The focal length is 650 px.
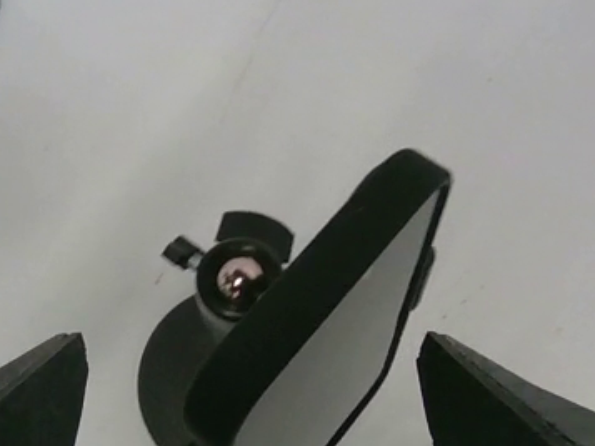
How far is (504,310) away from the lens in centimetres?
38.2

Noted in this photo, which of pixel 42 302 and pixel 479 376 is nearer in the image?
pixel 479 376

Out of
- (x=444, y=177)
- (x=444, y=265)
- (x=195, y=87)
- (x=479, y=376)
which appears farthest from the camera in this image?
(x=195, y=87)

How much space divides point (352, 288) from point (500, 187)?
1.041ft

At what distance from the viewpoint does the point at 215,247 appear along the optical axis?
0.200 m

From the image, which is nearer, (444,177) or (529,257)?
(444,177)

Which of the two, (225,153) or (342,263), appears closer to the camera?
(342,263)

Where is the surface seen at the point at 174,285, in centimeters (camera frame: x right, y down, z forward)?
(-7.2, 3.7, 37.6)

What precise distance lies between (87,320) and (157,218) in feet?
0.244

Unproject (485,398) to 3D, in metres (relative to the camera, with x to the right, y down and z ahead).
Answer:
(0.031, 0.029, 0.109)

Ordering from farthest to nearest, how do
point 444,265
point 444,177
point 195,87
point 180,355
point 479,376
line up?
point 195,87
point 444,265
point 180,355
point 444,177
point 479,376

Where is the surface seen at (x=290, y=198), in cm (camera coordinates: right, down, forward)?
(-0.5, -1.4, 40.6)

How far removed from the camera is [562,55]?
46.6cm

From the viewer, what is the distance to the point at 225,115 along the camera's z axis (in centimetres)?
43.0

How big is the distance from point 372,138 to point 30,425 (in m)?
0.343

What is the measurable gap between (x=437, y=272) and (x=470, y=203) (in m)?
0.052

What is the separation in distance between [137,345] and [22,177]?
135 millimetres

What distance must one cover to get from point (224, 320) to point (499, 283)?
0.241 metres

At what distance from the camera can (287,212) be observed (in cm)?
40.2

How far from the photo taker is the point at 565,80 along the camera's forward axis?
1.500 ft

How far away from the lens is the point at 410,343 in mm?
369

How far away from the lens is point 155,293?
1.223ft

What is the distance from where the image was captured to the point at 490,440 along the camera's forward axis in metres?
0.107
